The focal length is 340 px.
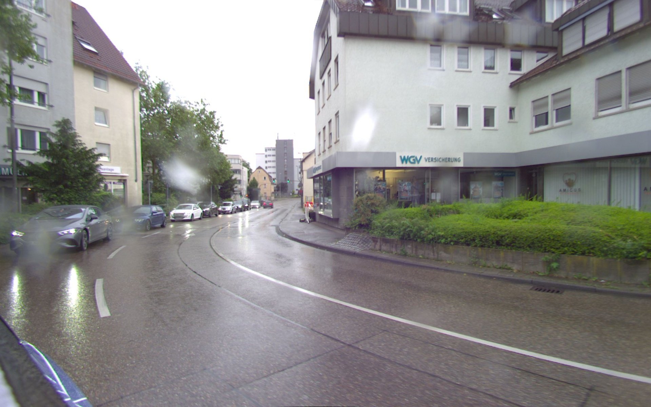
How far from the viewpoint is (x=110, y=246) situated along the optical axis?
40.2ft

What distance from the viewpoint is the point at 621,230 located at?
21.3 feet

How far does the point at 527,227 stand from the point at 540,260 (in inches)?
28.6

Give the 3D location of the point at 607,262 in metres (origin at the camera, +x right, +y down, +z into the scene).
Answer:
(5.38, 1.09, 6.35)

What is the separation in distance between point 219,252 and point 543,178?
1484 cm

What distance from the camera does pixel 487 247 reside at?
7940mm

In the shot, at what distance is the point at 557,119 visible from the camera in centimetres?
1496

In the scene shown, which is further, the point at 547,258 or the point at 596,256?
the point at 547,258

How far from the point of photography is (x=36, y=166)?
58.2 ft

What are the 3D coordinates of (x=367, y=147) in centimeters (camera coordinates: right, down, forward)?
(221, -250, 1583)

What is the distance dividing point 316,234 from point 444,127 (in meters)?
7.99

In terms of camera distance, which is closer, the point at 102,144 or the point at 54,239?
the point at 54,239

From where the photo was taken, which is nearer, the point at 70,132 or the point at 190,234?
the point at 190,234

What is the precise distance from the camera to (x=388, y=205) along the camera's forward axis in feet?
38.8

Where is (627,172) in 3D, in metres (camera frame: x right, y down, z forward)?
(11.07, -1.06, 12.21)

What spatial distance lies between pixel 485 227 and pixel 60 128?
21.4m

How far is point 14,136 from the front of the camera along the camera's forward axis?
19.2m

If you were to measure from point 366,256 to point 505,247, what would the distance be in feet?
12.3

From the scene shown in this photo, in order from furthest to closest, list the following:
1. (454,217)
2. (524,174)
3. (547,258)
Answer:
(524,174) > (454,217) > (547,258)

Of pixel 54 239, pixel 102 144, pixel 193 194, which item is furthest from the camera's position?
pixel 193 194

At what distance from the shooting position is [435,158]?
15.4m

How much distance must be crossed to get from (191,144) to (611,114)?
38.8 m

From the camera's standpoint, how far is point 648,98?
37.5 ft
